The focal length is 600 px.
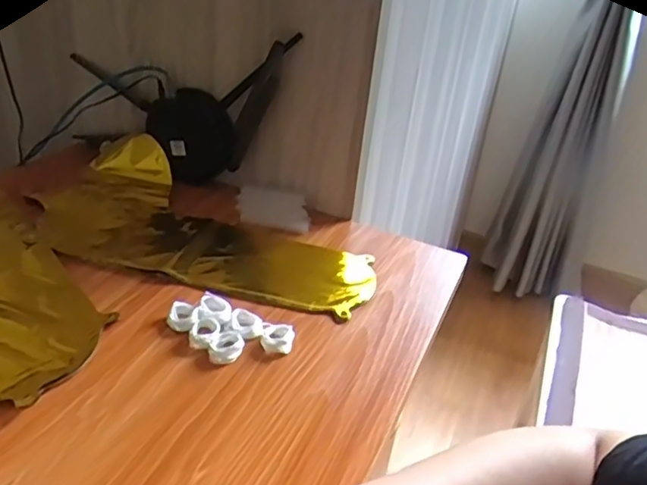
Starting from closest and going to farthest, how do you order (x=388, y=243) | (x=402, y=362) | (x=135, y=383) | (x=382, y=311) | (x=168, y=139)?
(x=135, y=383), (x=402, y=362), (x=382, y=311), (x=388, y=243), (x=168, y=139)

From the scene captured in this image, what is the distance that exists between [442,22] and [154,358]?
64.9 cm

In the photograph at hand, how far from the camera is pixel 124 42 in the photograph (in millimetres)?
745

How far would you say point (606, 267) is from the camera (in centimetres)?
181.0

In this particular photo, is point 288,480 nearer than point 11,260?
Yes

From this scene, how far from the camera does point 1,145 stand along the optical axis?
92.0cm

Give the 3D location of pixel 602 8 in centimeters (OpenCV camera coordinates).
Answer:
(74.8, -62.7, 161.8)

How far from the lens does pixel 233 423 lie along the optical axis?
44.0 centimetres

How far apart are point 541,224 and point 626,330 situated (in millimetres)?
688

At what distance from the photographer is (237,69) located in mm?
691

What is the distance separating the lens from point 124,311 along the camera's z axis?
1.719 ft

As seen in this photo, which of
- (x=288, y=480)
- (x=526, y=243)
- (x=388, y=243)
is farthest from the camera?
(x=526, y=243)

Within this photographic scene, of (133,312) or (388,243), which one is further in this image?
(388,243)

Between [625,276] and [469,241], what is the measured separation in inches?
18.40

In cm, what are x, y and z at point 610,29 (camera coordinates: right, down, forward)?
(75.6, -56.3, 159.2)

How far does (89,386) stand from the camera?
1.475 feet

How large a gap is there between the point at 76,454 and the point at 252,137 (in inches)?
16.76

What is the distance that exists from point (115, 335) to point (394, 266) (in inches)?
10.99

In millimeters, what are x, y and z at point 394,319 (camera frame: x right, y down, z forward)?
(67, 72, 566)

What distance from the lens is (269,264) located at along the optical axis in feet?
2.145

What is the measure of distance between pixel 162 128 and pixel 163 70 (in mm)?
71

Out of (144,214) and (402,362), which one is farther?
(144,214)

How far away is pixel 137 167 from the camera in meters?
0.749
